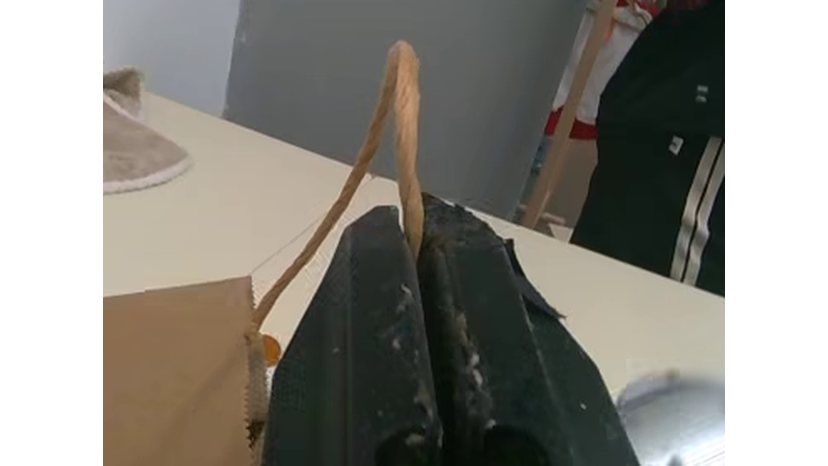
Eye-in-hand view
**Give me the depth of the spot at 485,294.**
2.7 inches

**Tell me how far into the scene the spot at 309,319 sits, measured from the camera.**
2.8 inches

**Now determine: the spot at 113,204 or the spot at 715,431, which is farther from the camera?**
the spot at 113,204

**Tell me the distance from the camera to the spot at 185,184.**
23.3 inches

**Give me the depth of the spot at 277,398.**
2.5 inches

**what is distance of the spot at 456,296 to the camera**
2.7 inches

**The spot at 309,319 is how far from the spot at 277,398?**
0.4 inches

